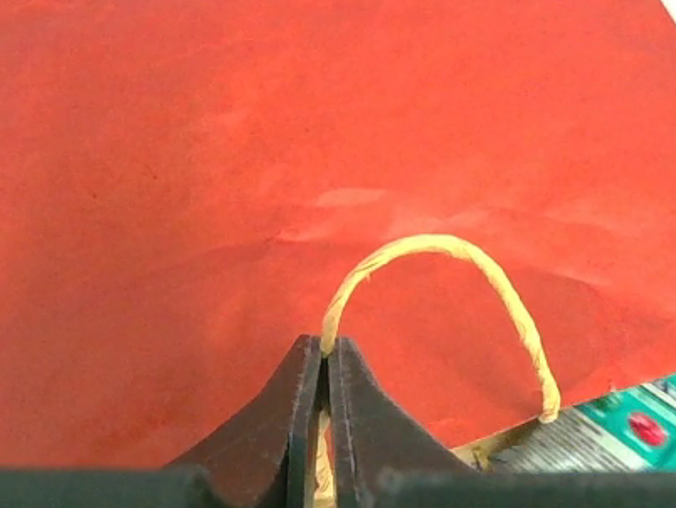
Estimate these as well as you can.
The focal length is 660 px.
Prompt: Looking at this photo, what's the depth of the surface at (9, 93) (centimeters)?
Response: 24.4 cm

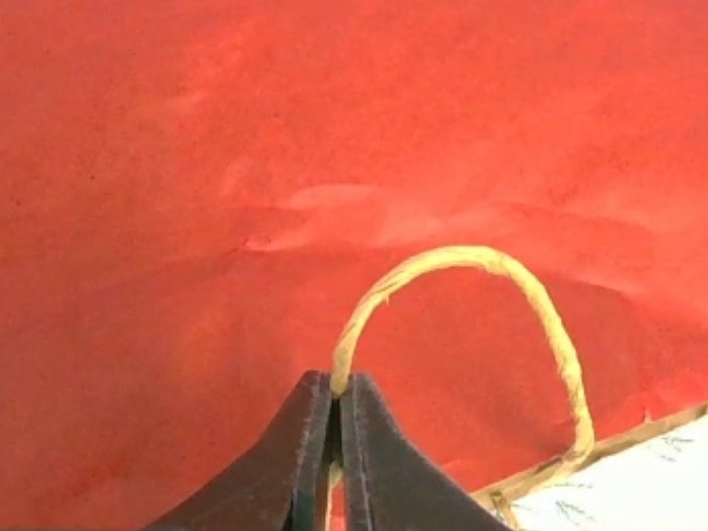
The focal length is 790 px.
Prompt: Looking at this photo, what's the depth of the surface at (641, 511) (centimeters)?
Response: 35.5 cm

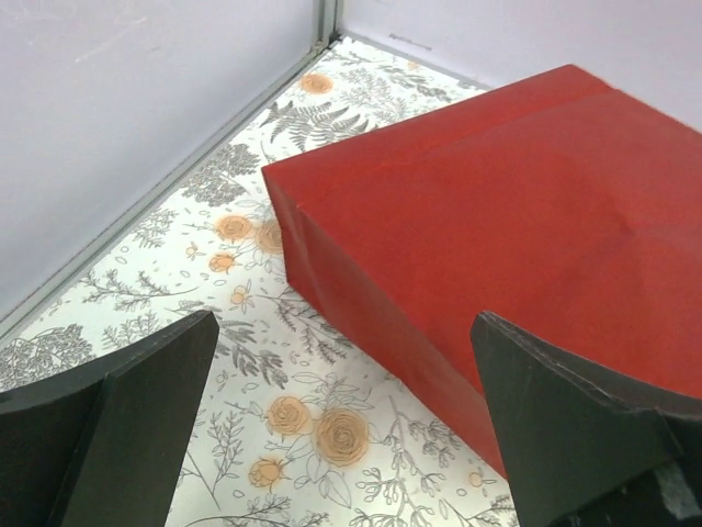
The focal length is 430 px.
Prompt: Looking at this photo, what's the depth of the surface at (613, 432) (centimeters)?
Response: 7.3 cm

